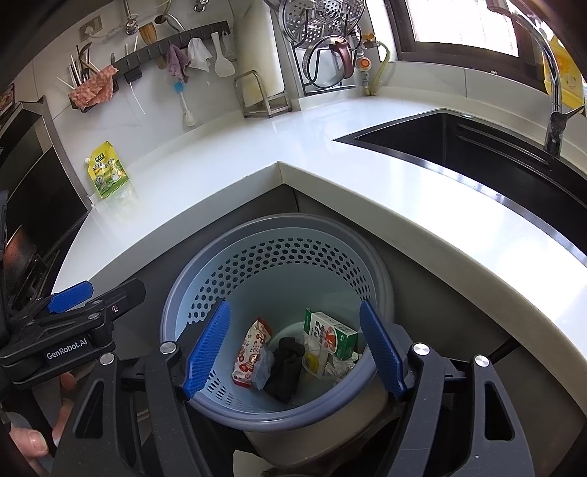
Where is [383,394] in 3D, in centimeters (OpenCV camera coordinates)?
(15.9, 25.8, 32.2)

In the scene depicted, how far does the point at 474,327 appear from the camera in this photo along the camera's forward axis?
14.7cm

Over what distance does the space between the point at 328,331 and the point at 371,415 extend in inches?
7.18

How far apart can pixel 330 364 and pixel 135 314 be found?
13.50 inches

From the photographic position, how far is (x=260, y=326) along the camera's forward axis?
0.355m

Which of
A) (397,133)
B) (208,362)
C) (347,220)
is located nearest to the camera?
(208,362)

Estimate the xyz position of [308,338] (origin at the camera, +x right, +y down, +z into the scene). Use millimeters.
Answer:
(26, 174, 423)

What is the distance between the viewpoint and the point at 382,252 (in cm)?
23.2

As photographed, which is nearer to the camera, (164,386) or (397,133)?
(164,386)

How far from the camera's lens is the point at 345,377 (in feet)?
0.494

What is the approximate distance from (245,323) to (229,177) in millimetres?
253

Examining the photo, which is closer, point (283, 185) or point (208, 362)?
point (208, 362)

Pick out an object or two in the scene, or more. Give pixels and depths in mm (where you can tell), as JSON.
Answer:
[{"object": "green-and-white carton", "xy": [332, 332], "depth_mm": 369}, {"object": "black sink", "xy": [477, 157], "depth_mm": 390}, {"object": "faucet", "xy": [553, 121]}, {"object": "red-and-white snack wrapper", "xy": [251, 354], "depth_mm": 321}, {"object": "grey perforated waste basket", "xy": [278, 222], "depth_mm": 314}]

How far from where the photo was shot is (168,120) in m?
0.606

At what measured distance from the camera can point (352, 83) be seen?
600 millimetres

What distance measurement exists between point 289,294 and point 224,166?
0.823ft

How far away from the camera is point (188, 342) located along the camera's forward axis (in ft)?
0.258

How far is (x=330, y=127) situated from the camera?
0.379 meters
